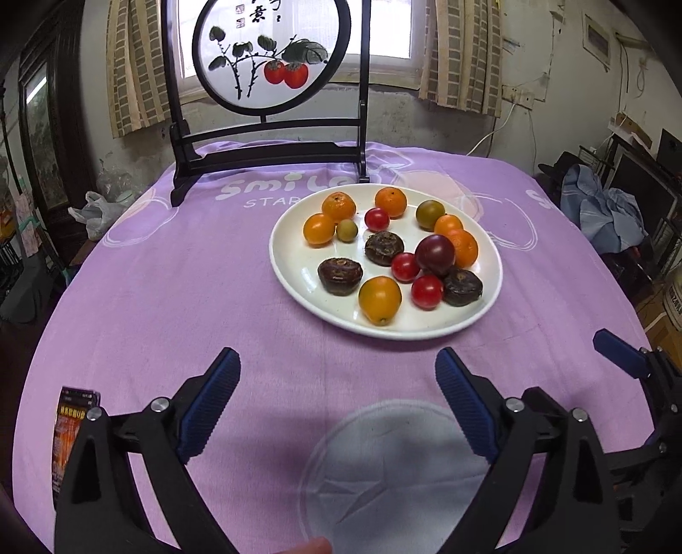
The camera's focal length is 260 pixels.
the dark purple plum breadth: 4 centimeters
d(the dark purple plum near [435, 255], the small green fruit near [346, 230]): 11 centimeters
